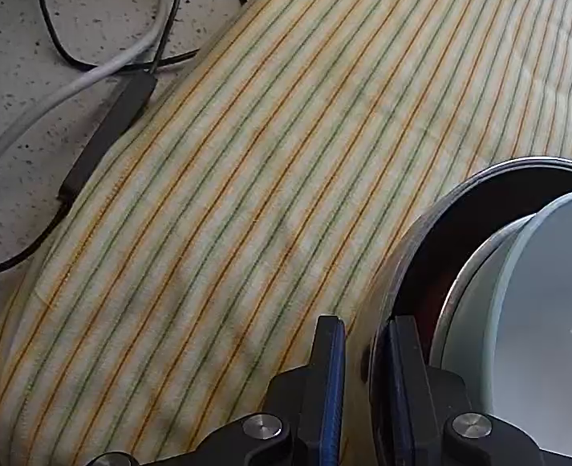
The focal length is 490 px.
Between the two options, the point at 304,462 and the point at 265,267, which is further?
the point at 265,267

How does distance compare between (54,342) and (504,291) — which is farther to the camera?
(54,342)

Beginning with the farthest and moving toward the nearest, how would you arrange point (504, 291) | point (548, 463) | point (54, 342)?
point (54, 342)
point (504, 291)
point (548, 463)

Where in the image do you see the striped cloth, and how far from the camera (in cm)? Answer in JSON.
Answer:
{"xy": [336, 71], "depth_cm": 22.1}

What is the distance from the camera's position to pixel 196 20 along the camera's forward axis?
252mm

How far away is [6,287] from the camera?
0.191m

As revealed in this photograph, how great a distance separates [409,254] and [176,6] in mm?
196

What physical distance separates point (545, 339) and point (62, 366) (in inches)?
6.33

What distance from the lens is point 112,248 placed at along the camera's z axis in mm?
178

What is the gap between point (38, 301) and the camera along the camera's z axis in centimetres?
16.5

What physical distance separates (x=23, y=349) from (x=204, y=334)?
0.229 feet

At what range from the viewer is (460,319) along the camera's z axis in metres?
0.108

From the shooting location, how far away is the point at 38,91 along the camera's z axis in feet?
0.726

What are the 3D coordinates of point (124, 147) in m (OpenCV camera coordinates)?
(-0.066, -0.033, 0.190)

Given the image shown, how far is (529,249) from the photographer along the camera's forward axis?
11.8 centimetres

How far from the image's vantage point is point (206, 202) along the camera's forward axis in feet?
0.625

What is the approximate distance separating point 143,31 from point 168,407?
18.7 cm

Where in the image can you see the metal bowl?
(505, 165)

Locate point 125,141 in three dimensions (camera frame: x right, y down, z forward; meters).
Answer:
(-0.067, -0.036, 0.193)
